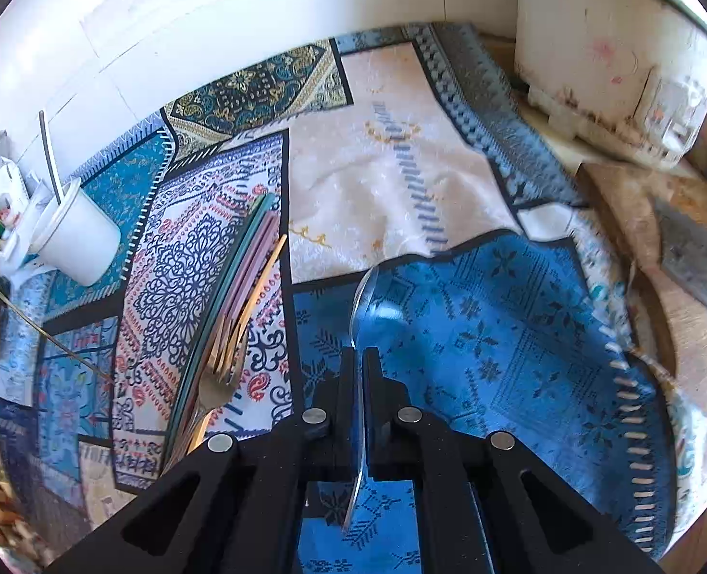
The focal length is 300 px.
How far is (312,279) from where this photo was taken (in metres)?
0.188

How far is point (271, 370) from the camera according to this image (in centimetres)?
16.7

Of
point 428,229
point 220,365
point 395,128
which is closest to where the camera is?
point 220,365

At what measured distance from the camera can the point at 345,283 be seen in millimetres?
184

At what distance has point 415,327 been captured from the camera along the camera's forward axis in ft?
0.522

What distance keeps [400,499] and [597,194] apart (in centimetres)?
25.5

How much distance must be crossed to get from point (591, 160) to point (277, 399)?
0.337m

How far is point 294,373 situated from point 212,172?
235 millimetres

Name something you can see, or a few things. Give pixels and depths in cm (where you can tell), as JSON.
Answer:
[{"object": "wooden board", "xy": [651, 254]}, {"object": "fork", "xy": [220, 374], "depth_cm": 16.4}, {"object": "steel spoon", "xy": [364, 300], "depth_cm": 17.2}]

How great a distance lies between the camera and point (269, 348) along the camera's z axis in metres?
0.173

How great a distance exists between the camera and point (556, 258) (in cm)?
16.4

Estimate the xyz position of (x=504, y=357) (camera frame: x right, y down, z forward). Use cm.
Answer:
(8.3, 3.9, 14.5)

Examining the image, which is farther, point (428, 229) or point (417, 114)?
point (417, 114)

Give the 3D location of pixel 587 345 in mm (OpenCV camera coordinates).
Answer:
(126, 32, 121)

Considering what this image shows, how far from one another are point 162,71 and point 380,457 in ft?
1.477

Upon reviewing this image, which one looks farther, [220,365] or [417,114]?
[417,114]

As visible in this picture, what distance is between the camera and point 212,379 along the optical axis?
0.162 metres

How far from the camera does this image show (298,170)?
24.3cm
